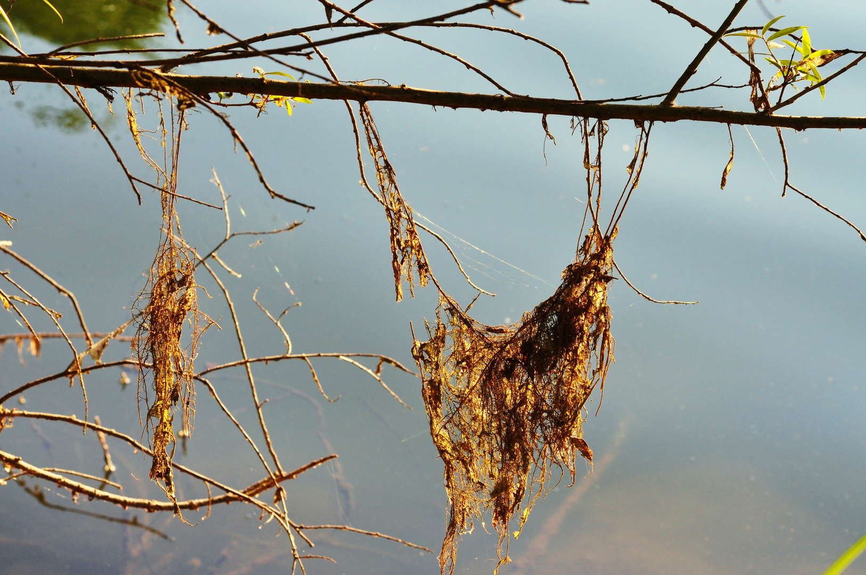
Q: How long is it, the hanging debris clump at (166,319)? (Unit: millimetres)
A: about 371 mm
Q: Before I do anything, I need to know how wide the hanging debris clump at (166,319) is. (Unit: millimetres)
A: about 63 mm
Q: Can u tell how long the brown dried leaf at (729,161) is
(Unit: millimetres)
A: about 54 mm
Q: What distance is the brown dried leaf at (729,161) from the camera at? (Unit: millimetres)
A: about 595 mm
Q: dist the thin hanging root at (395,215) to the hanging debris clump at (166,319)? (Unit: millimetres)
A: about 228 mm
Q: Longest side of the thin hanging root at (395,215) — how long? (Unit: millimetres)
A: about 178 mm
